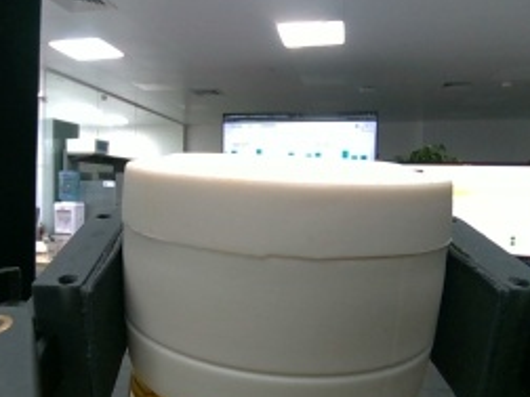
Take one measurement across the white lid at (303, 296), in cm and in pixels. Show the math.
Physical size ≈ 5.0 cm
Edge pixels: (125, 287), (437, 303)
Apparent size = √((437 - 125)² + (303 - 287)²) = 312 px
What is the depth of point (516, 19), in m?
3.35
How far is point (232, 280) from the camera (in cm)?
6.2
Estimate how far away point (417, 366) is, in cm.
7.3
